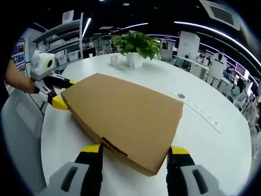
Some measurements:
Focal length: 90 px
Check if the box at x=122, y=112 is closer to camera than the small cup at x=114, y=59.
yes
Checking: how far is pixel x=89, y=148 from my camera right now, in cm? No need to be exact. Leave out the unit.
9
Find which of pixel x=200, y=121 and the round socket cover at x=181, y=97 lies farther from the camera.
round socket cover at x=181, y=97
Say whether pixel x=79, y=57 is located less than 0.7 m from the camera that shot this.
no
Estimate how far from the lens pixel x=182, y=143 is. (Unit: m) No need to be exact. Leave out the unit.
0.19
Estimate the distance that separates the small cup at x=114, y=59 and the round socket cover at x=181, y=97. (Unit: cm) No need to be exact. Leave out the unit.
62
